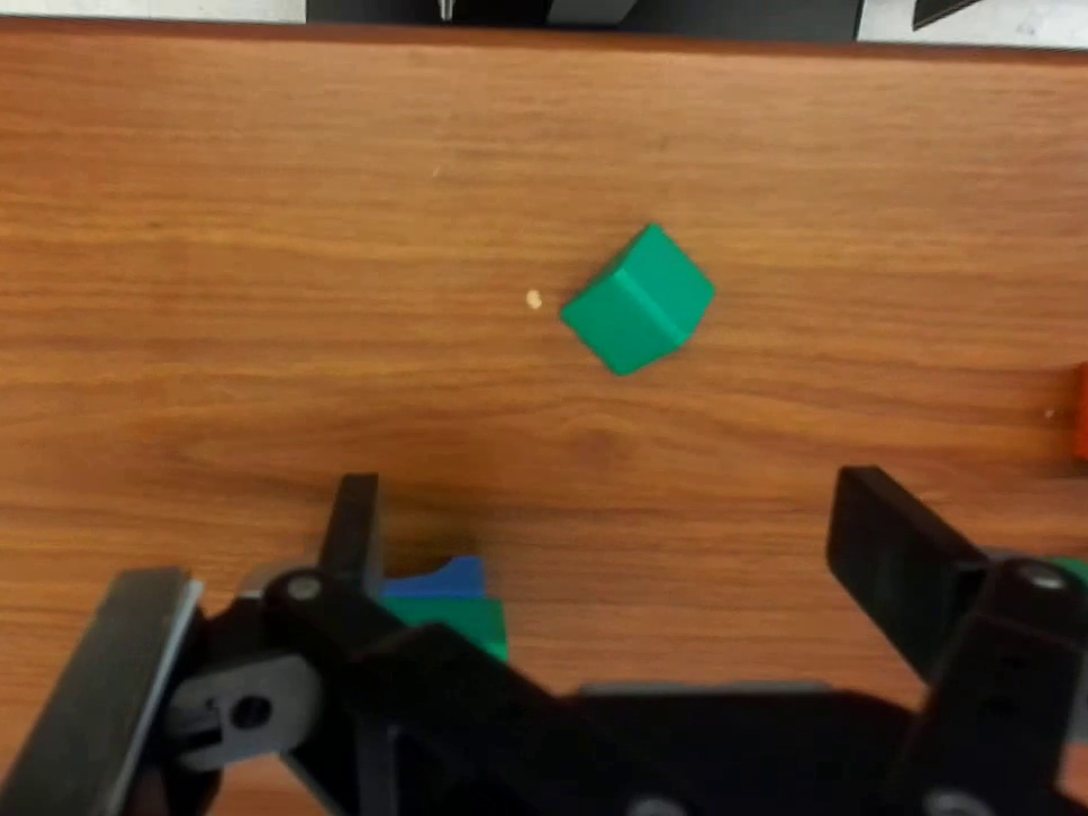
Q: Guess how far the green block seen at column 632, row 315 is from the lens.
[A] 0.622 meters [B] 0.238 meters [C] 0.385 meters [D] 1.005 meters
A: B
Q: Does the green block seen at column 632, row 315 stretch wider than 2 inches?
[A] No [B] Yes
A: A
